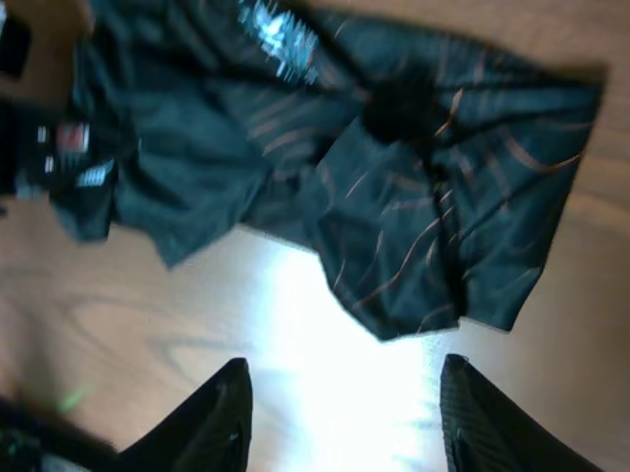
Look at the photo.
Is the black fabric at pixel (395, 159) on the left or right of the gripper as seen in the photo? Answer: Right.
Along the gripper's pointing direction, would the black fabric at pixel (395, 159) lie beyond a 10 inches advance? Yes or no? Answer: No.
